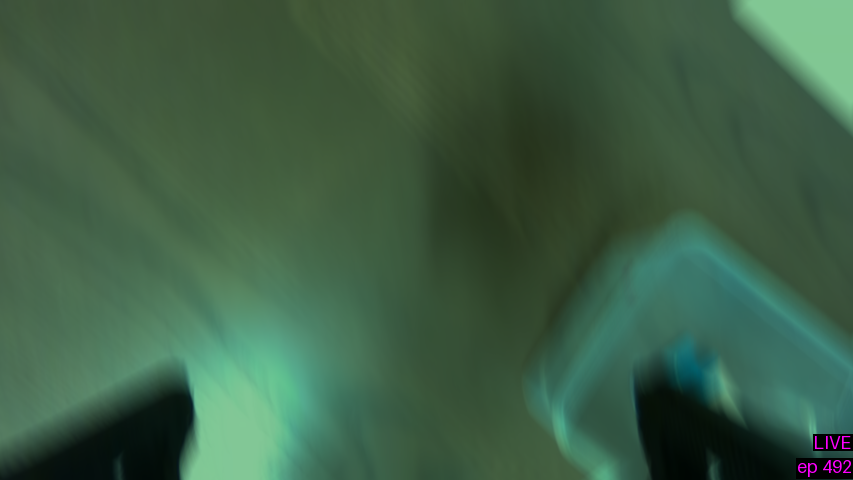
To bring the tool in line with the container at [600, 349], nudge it right.
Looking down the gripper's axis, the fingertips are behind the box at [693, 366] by 242 mm.
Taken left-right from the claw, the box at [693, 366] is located 249 mm to the right.
